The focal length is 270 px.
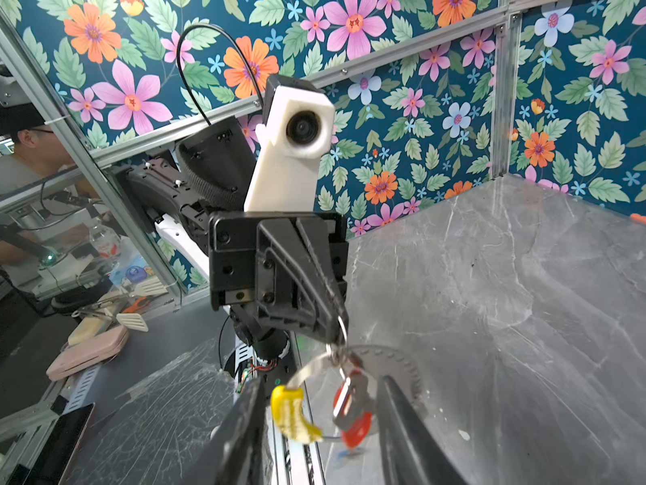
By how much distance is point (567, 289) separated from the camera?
0.475 metres

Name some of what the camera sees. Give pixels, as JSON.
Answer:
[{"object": "red key", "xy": [351, 409]}, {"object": "keyring", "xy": [307, 370]}]

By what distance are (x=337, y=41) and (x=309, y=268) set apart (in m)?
0.640

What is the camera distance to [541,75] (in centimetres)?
65.2

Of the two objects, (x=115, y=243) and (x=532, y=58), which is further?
(x=115, y=243)

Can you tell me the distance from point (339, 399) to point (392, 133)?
0.727m

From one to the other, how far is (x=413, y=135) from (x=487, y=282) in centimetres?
42.4

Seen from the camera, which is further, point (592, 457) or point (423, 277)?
point (423, 277)

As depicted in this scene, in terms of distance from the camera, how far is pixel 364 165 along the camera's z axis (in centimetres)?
76.2

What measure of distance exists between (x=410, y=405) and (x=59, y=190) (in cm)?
87.4

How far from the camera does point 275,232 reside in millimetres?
163

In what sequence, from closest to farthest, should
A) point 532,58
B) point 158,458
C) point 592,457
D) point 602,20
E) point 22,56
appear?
point 592,457 → point 158,458 → point 22,56 → point 602,20 → point 532,58

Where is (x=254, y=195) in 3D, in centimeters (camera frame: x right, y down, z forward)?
(-4.6, -3.1, 18.4)

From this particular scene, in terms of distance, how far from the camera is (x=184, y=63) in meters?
0.554

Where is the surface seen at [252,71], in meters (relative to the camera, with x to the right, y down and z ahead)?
(-0.155, -0.356, 0.591)

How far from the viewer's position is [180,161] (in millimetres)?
232

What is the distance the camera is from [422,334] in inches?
19.09

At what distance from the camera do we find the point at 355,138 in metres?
0.723
